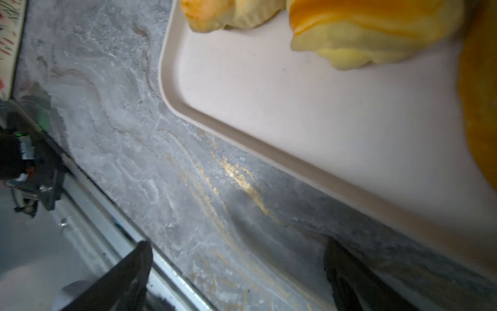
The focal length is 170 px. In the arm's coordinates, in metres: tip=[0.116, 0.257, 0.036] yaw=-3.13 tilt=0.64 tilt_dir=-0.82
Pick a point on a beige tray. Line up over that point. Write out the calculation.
Beige tray: pixel (363, 132)
Where the gripper would land: (256, 227)
Error right in the picture ~ 0.061 m
Error up in the picture ~ 0.059 m
Picture right, in the arm's axes = (cos(yaw), sin(yaw)) = (cos(-3.13), sin(-3.13)) = (-1.000, -0.012)
Picture up, in the arm's axes = (-sin(yaw), cos(yaw)) = (0.012, -1.000)
Move = error right * picture right + error up * picture up = 0.061 * (-1.000, -0.012) + 0.059 * (0.012, -1.000) = (-0.060, -0.060) m
Goal = tip + move = (0.116, 0.257) + (-0.060, -0.060) = (0.056, 0.197) m
Length of the move = sqrt((-0.060)**2 + (-0.060)**2) = 0.085 m
Lined up already (within 0.02 m)? 0.085 >= 0.02, so no
